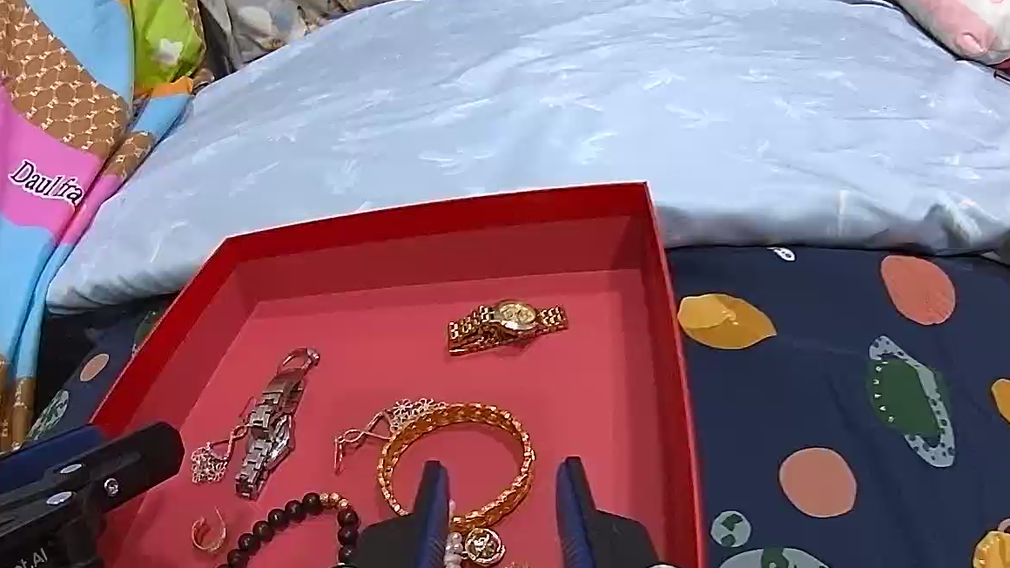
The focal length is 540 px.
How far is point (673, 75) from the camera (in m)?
0.400
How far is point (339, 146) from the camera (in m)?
0.386
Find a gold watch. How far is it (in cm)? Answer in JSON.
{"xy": [510, 321], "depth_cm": 24.0}
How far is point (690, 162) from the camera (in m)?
0.279
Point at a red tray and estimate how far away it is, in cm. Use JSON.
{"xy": [370, 289], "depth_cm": 29.2}
